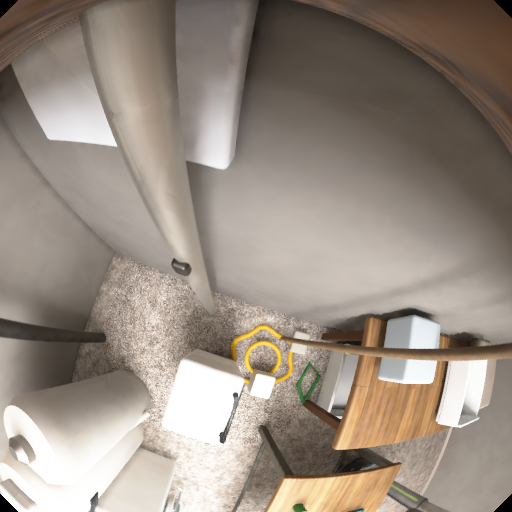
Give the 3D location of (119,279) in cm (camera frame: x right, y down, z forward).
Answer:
(-118.3, 20.4, 155.2)

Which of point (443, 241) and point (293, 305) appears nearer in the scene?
point (443, 241)

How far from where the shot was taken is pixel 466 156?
0.581 feet

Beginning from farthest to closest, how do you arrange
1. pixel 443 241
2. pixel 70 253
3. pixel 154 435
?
pixel 154 435 > pixel 70 253 > pixel 443 241

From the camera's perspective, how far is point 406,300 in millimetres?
718

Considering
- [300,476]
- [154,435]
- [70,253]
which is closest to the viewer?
[300,476]

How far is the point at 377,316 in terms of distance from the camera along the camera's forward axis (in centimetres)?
103.8

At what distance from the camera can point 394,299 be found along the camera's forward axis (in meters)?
0.746

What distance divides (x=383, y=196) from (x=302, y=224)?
0.698 ft

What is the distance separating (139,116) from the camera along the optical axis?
119 millimetres

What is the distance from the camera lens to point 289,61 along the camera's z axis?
17.9 cm

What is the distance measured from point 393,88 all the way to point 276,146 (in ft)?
0.685

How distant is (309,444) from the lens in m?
1.278

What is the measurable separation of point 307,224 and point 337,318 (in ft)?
3.494

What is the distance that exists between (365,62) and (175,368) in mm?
1823

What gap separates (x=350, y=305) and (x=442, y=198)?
81.0 cm

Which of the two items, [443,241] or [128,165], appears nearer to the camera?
[128,165]

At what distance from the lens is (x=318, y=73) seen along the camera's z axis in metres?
0.184

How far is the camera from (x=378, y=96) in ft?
0.593

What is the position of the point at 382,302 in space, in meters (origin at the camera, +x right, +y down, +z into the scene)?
(0.572, 0.210, 0.817)

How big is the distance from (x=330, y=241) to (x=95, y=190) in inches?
34.33

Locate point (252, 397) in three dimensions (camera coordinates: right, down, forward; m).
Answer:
(-0.028, 1.115, 1.400)

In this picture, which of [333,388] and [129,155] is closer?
[129,155]
